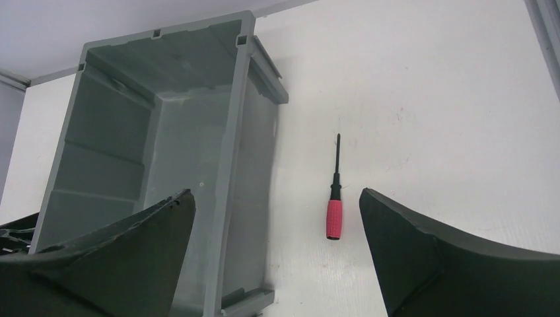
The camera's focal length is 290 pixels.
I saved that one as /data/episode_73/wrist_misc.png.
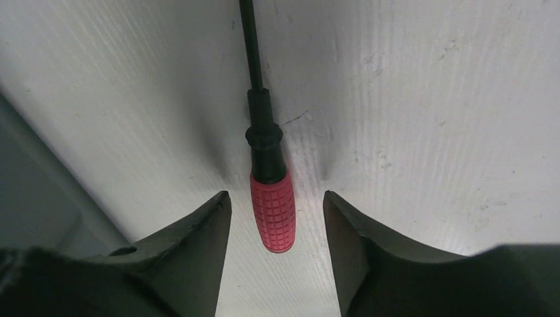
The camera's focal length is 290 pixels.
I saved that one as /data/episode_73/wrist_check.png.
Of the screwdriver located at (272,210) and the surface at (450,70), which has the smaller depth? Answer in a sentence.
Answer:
Between the screwdriver located at (272,210) and the surface at (450,70), the lens is nearest to the surface at (450,70).
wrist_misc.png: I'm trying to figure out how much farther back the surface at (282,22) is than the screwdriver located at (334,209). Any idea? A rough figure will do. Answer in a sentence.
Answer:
Seen from the camera, the surface at (282,22) lies further off than the screwdriver located at (334,209) by about 137 millimeters.
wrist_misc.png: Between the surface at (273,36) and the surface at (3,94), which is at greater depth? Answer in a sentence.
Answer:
Comparing the surface at (3,94) and the surface at (273,36), the more distant object is the surface at (3,94).
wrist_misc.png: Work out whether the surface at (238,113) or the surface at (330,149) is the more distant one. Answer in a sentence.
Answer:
Measured from the camera, the farther of the surface at (238,113) and the surface at (330,149) is the surface at (330,149).
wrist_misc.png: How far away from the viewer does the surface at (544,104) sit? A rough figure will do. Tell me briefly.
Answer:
The depth of the surface at (544,104) is 370 millimeters.
